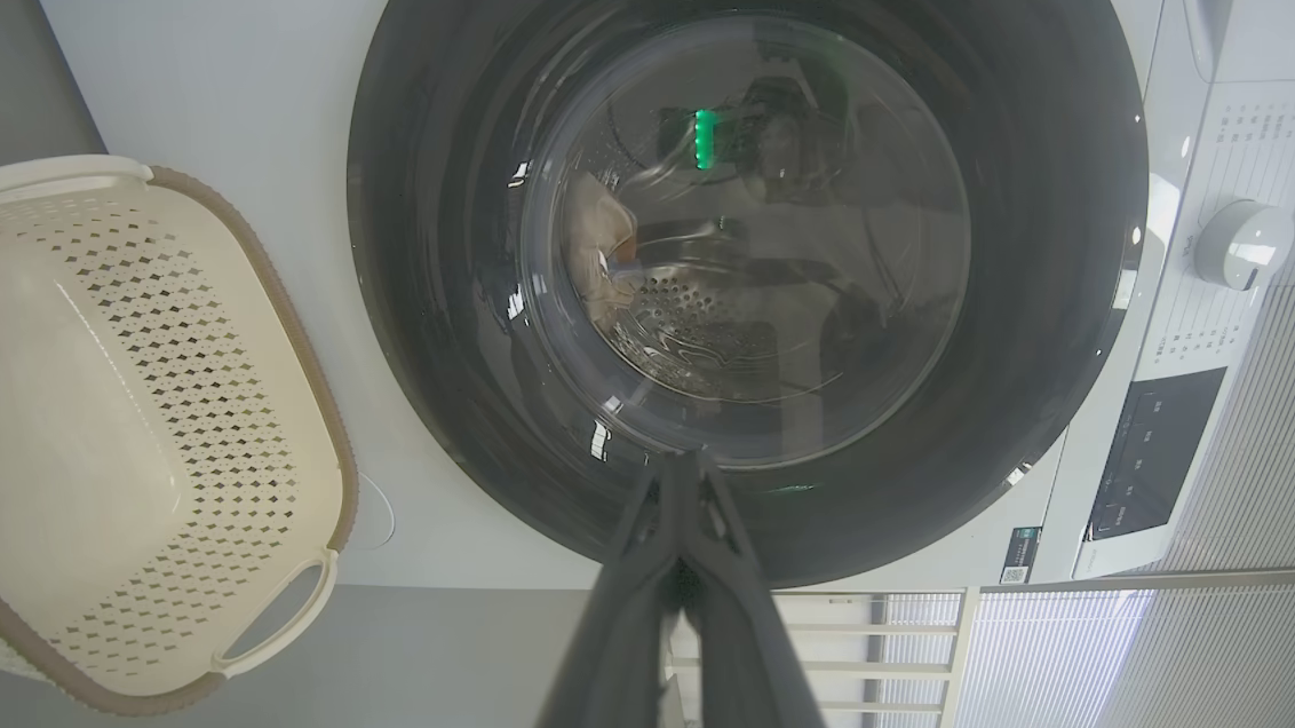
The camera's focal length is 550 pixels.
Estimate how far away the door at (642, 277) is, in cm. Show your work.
Real size ≈ 44.7 cm
Edge pixels: (358, 277), (1117, 277)
Apparent size = 1117 - 358 = 759 px
Distance from the camera = focal length * real size / apparent size = 550 * 44.7 / 759 = 32.4 cm
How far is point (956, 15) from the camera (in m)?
0.275
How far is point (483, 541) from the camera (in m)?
0.493
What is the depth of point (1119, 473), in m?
0.416
